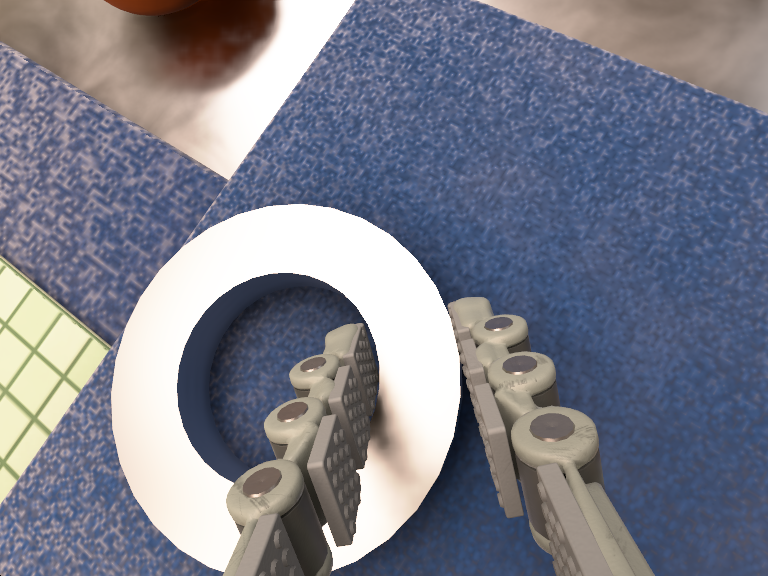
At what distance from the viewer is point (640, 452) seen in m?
0.163

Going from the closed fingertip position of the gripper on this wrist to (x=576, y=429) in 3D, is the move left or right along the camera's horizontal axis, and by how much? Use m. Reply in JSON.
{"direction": "right", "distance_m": 0.025}

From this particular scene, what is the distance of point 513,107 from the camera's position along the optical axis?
200 millimetres

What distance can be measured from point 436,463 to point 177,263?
0.122 meters

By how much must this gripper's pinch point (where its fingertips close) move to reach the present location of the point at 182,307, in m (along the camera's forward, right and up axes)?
(0.037, -0.085, 0.017)

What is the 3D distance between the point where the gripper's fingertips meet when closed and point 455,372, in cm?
1.9

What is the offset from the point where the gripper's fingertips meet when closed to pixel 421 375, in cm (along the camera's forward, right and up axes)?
(1.4, 0.4, -0.5)

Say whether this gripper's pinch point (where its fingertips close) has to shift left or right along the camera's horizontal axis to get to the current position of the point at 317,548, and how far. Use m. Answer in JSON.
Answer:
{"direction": "left", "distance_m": 0.022}

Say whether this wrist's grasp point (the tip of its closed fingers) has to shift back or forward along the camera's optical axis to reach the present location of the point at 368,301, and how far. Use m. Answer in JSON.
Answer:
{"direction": "forward", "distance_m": 0.023}

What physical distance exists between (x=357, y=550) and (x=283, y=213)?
4.71 inches

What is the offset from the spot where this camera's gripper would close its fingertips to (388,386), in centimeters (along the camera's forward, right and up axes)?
(1.5, -0.7, -0.9)

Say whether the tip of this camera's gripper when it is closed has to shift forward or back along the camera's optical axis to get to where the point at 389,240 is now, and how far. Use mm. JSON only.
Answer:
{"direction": "forward", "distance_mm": 27}

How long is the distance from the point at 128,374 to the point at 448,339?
0.394 feet

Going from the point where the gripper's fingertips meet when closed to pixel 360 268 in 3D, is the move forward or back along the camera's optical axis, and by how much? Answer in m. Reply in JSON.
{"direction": "forward", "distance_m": 0.027}

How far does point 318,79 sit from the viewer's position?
222mm

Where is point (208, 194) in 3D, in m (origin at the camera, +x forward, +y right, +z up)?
(0.259, -0.094, 0.050)

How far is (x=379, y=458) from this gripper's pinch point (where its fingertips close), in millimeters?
34

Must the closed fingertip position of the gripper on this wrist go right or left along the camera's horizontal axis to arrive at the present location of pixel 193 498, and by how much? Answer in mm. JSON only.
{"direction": "left", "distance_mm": 74}

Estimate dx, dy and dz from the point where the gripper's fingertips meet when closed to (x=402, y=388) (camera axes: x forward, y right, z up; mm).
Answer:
(14, -3, -9)

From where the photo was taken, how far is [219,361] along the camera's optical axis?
0.658 ft
